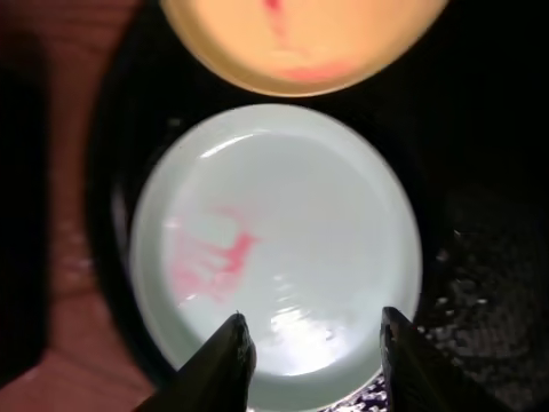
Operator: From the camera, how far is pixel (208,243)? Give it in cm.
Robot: I'd estimate 25.8 cm.
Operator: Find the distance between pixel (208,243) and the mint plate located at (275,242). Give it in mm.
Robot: I get 49 mm.
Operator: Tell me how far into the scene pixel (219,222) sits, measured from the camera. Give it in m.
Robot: Maybe 0.255 m.
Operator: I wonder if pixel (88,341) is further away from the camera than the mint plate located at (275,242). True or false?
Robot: True
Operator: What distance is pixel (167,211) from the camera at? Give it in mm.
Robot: The depth is 269 mm.
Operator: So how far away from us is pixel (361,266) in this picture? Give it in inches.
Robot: 8.5 in, roughly.
